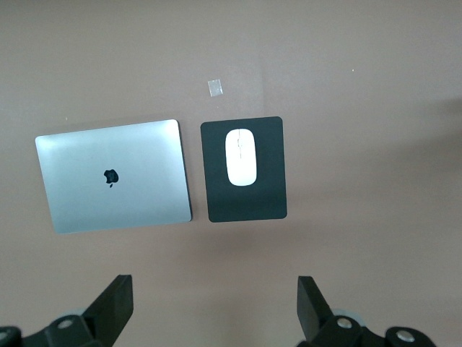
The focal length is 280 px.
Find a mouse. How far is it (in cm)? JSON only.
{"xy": [241, 157], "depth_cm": 56.5}
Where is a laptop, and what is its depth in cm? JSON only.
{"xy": [112, 176], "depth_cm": 57.5}
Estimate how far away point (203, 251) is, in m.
0.60
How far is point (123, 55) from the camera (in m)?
0.55
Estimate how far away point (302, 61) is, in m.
0.53
